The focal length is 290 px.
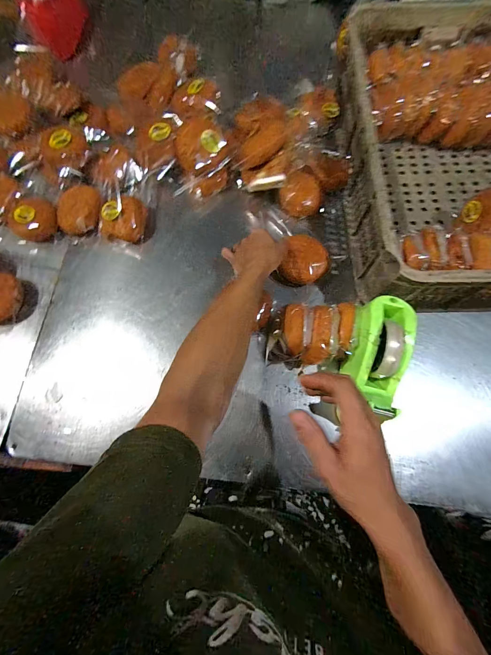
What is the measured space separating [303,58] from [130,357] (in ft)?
3.544

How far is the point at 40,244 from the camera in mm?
590

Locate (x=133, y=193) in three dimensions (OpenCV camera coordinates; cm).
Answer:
(-23.2, -27.7, 59.7)

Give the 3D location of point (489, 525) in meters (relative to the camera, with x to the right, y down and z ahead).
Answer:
(0.525, 0.426, 0.623)

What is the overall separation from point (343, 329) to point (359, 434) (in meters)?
0.220

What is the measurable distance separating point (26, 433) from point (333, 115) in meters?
0.878

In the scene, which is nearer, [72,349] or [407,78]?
[72,349]

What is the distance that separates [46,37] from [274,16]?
640 millimetres

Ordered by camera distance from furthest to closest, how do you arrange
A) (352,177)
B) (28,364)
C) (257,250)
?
(352,177) > (28,364) > (257,250)

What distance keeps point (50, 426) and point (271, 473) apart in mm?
379

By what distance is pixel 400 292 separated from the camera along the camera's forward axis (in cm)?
47.1

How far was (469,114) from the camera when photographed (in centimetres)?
59.0

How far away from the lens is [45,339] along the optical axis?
53.7cm

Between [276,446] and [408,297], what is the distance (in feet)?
1.070

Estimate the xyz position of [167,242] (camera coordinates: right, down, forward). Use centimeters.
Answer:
(-15.7, -17.1, 58.1)

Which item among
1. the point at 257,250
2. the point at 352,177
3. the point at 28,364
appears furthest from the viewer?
the point at 352,177

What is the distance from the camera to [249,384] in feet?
1.661

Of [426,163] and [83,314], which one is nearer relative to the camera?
[83,314]

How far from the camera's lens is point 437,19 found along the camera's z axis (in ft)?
2.023

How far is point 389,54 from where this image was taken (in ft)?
1.966

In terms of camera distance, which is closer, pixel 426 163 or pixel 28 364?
pixel 28 364

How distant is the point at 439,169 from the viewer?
0.633m

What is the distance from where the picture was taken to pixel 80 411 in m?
0.497
